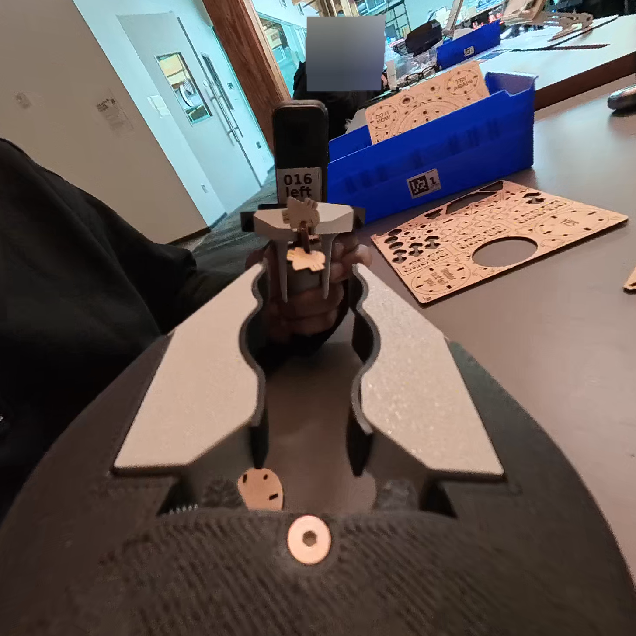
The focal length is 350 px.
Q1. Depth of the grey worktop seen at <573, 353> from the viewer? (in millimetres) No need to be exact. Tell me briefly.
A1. 220 millimetres, roughly.

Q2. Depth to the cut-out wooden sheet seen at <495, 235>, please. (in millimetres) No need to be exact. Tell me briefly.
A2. 350 millimetres.

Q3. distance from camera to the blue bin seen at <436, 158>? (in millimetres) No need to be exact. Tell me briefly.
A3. Maybe 447 millimetres.

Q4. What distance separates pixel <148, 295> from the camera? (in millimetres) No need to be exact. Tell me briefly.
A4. 405 millimetres from the camera.

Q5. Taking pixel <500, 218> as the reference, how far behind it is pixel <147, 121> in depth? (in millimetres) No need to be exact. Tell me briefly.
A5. Around 3252 millimetres, I think.

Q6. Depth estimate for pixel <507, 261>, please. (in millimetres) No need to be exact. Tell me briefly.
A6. The depth is 315 millimetres.

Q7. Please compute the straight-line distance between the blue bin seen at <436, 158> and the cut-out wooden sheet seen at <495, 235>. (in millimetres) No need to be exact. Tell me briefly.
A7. They're about 159 millimetres apart.

